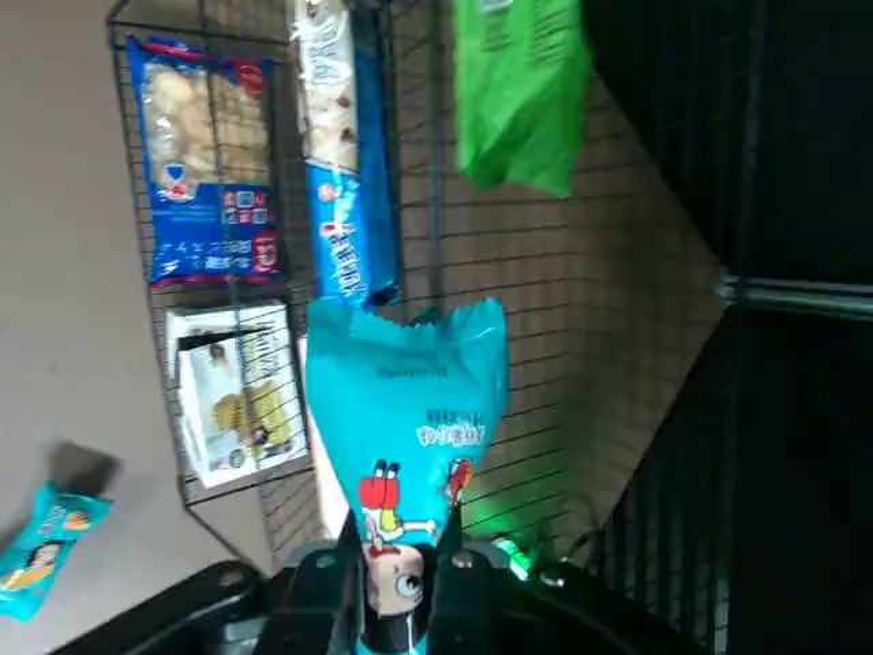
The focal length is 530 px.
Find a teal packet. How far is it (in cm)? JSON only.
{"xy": [64, 517], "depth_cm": 43.7}
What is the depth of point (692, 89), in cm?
64.3
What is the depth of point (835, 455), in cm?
68.1
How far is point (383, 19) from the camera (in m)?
0.372
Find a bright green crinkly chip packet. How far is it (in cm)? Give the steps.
Location: (523, 57)
Edges: (456, 98), (583, 98)
Size in the image = 583 − 456 = 127 px
Actual size ≈ 4.9 cm
Depth = focal length × actual size ÷ size in the image = 530 × 4.9 ÷ 127 = 20.4 cm
